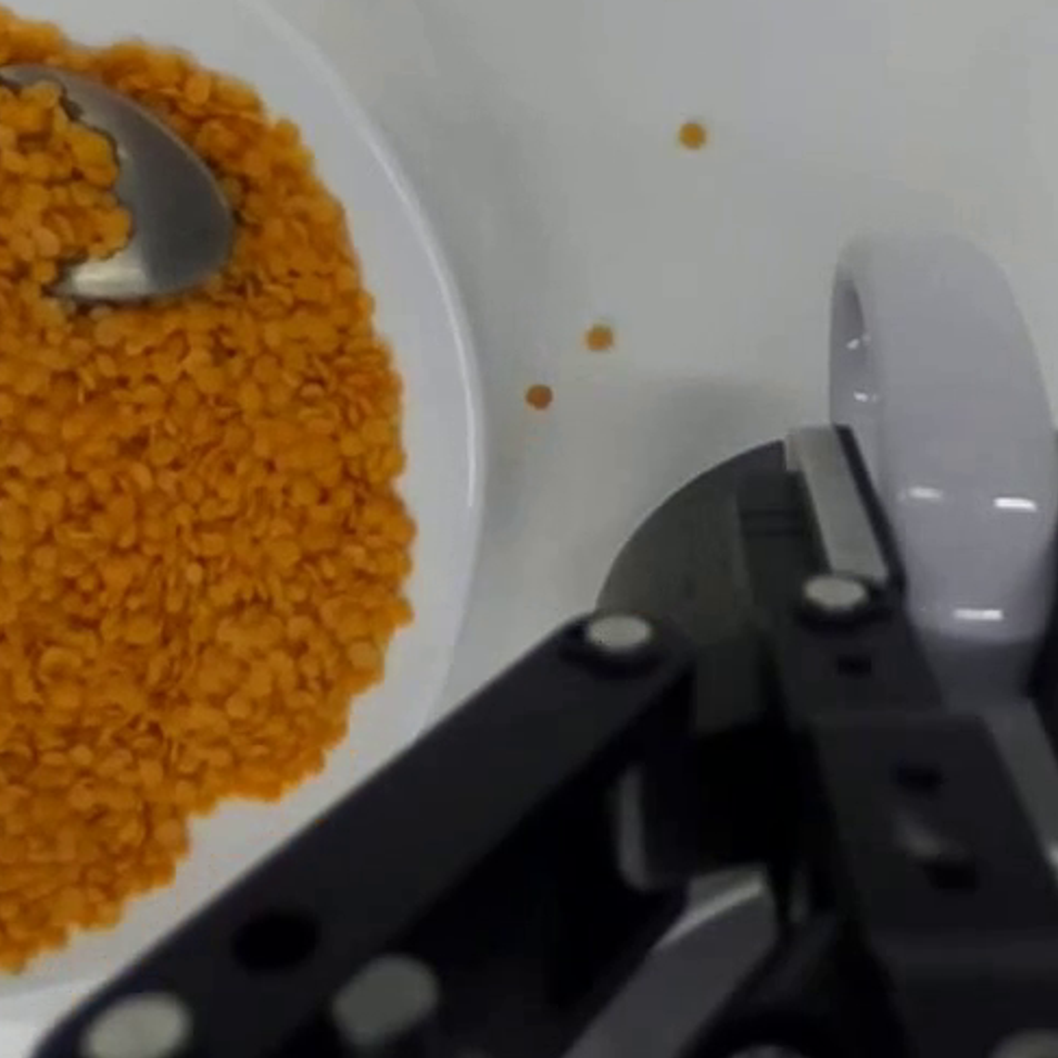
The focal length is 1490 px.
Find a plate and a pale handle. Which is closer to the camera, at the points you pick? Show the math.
Plate: pixel (442, 437), depth ~ 22.7 cm
Pale handle: pixel (956, 372), depth ~ 15.4 cm
Comparison: 15.4 < 22.7
Closer: pale handle
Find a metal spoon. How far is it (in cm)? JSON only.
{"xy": [177, 205], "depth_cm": 21.6}
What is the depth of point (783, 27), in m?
0.23
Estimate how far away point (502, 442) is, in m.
0.24
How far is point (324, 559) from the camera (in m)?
0.23
